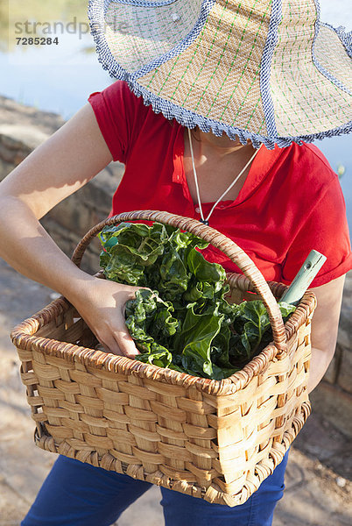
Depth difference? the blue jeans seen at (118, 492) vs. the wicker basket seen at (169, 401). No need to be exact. 1ft
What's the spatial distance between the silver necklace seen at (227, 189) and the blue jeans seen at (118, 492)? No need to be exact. 2ft
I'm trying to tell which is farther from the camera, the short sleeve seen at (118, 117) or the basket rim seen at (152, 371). The short sleeve
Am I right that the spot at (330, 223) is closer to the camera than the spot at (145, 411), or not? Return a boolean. False
